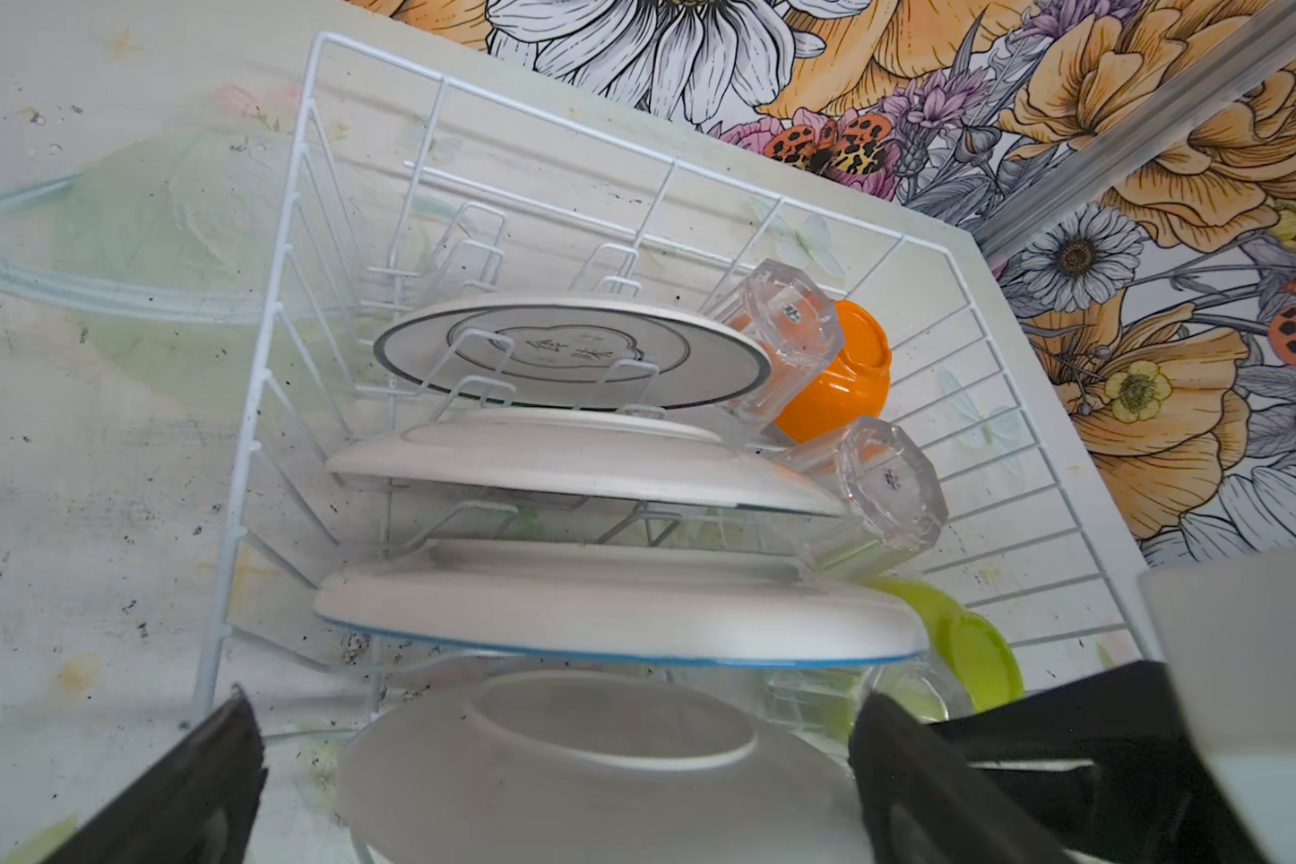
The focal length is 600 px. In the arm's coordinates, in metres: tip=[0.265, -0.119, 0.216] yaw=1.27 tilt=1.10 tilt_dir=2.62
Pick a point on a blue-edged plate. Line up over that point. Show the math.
Blue-edged plate: at (608, 609)
Where the gripper would land: (357, 796)
Gap right in the image ≈ 0.025 m
Gap up in the image ≈ 0.029 m
Image right, in the arm's axes = (cos(yaw), sin(yaw)) = (cos(1.27), sin(1.27)) = (0.296, 0.955)
Image up, in the arm's axes = (-sin(yaw), cos(yaw)) = (-0.955, 0.296)
Move = gap right × image right + gap up × image up = 0.025 × (0.296, 0.955) + 0.029 × (-0.955, 0.296) = (-0.020, 0.032) m
Goal = tip + move = (0.265, -0.119) + (-0.020, 0.032) = (0.245, -0.087) m
Length of the move = √((-0.020)² + 0.032²) = 0.038 m
Lined up before moving (within 0.02 m)? 0.038 ≥ 0.02, so no
